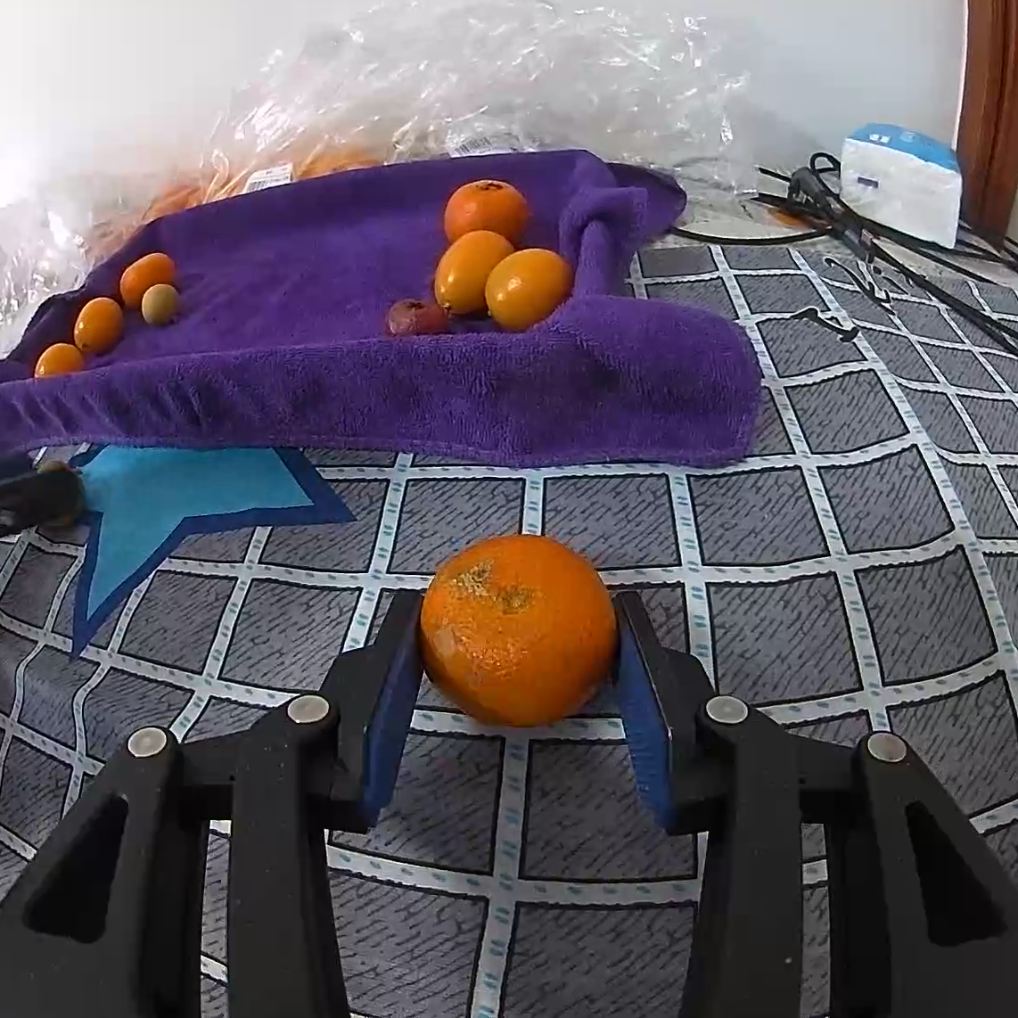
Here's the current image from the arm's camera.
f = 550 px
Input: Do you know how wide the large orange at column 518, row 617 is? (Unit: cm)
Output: About 3.8 centimeters.
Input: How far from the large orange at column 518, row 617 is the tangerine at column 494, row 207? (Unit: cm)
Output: About 20.8 centimeters.
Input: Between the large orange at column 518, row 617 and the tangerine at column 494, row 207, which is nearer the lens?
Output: The large orange.
